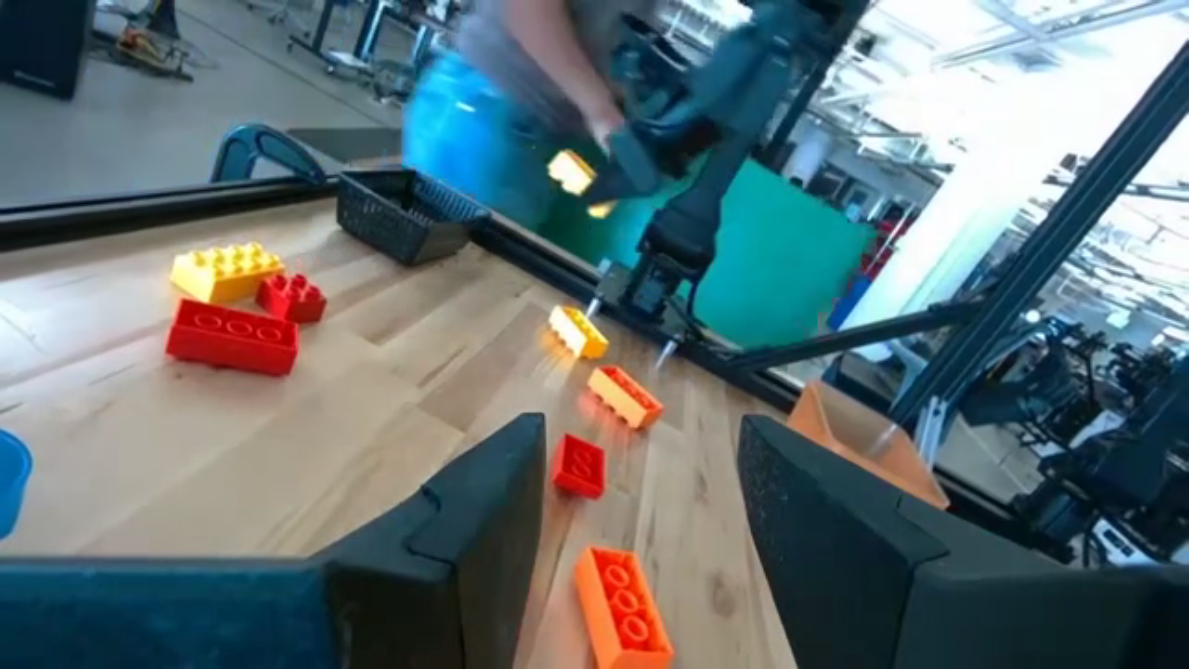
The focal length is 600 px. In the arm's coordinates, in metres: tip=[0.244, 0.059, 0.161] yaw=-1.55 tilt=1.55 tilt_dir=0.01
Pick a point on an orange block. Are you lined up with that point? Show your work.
Orange block: pixel (628, 640)
Where the gripper would land if it went straight down: below the picture
Offset right in the picture ≈ 0.087 m
Offset up in the picture ≈ 0.123 m
Picture right, in the arm's axes = (cos(yaw), sin(yaw)) = (cos(-1.55), sin(-1.55)) = (0.021, -1.000)
Picture up, in the arm's axes = (-sin(yaw), cos(yaw)) = (1.000, 0.021)
Move = offset right * picture right + offset up * picture up = 0.087 * (0.021, -1.000) + 0.123 * (1.000, 0.021) = (0.125, -0.084) m
Target = tip + move = (0.244, 0.059) + (0.125, -0.084) = (0.369, -0.025) m
Distance to move = sqrt(0.125^2 + (-0.084)^2) = 0.151 m
Lined up (within 0.02 m)? 0.151 >= 0.02, so no
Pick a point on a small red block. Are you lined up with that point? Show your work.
Small red block: pixel (580, 461)
Where the gripper would land if it went straight down: below the picture
Offset right in the picture ≈ 0.055 m
Offset up in the picture ≈ 0.257 m
Picture right, in the arm's axes = (cos(yaw), sin(yaw)) = (cos(-1.55), sin(-1.55)) = (0.021, -1.000)
Picture up, in the arm's axes = (-sin(yaw), cos(yaw)) = (1.000, 0.021)
Move = offset right * picture right + offset up * picture up = 0.055 * (0.021, -1.000) + 0.257 * (1.000, 0.021) = (0.258, -0.050) m
Target = tip + move = (0.244, 0.059) + (0.258, -0.050) = (0.502, 0.009) m
Distance to move = sqrt(0.258^2 + (-0.050)^2) = 0.263 m
Lined up (within 0.02 m)? 0.263 >= 0.02, so no
